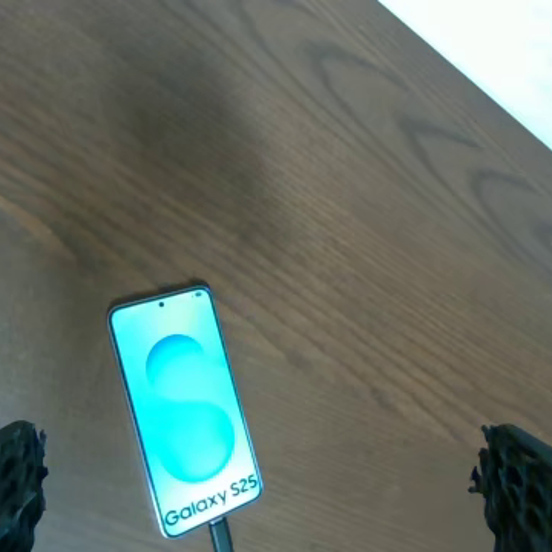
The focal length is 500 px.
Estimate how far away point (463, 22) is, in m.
0.465
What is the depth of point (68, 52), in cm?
32.7
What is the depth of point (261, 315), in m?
0.360
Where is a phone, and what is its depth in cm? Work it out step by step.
Location: (186, 408)
Endpoints: (154, 294), (214, 518)
Apparent size = √((214 - 154)² + (518 - 294)²) = 232 px
Real size ≈ 14.7 cm
Depth = focal length · real size / apparent size = 500 · 14.7 / 232 = 31.7 cm
